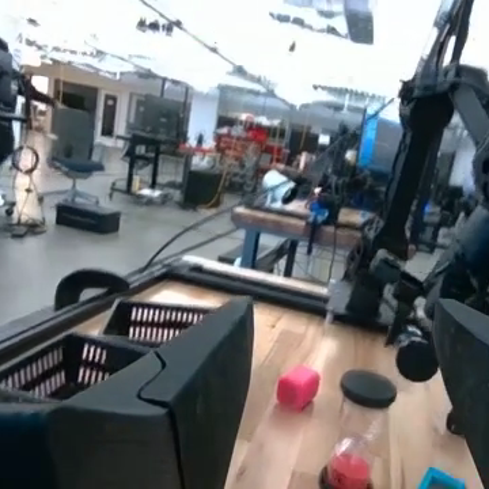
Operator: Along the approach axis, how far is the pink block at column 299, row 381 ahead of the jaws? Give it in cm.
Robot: 30 centimetres from the fingertips.
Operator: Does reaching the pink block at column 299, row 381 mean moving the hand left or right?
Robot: left
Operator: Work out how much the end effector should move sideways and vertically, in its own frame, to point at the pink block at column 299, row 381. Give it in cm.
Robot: It's 2 centimetres left and 24 centimetres down in the gripper's frame.
